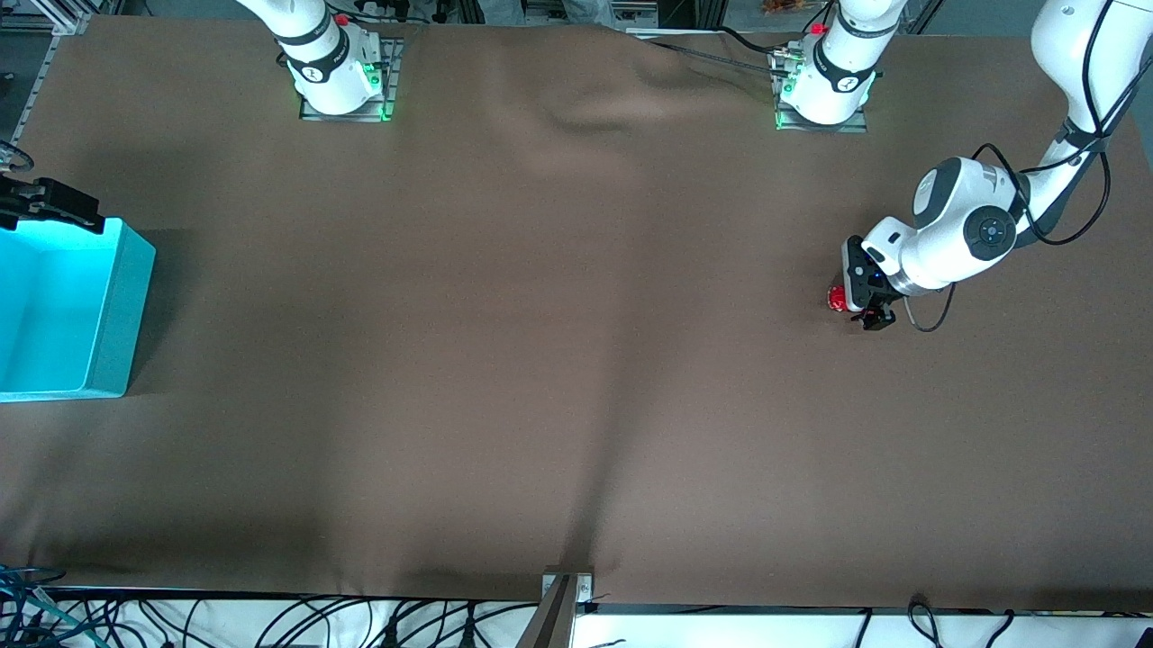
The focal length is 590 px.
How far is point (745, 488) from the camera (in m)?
1.009
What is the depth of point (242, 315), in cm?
111.0
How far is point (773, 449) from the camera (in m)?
1.029
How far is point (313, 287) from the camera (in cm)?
113.0
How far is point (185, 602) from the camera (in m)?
0.957
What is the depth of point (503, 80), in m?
1.267
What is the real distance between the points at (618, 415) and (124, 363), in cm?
90.6
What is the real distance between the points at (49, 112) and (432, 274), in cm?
94.1
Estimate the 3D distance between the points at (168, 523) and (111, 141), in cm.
81.6
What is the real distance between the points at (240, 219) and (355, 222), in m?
0.234
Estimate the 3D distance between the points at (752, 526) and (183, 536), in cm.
95.6
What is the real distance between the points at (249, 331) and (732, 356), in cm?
90.4
